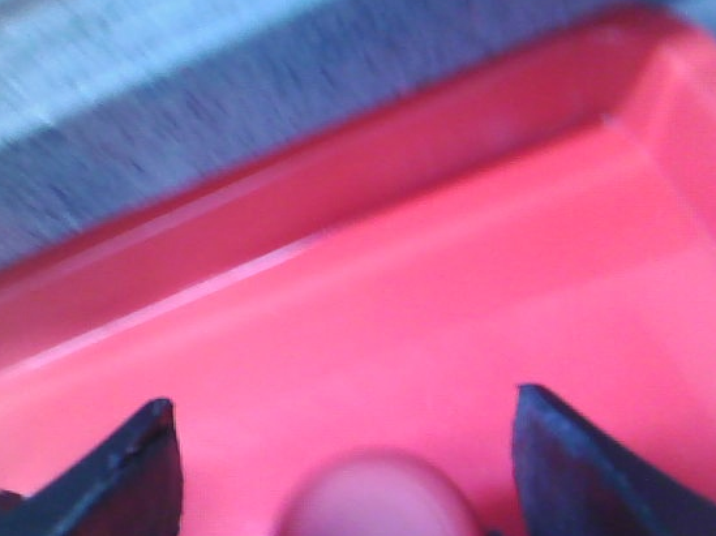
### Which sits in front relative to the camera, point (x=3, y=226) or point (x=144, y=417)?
Point (x=144, y=417).

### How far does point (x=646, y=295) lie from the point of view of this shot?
0.195 m.

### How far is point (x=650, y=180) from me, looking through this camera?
0.211 m.

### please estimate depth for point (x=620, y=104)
0.215 m.

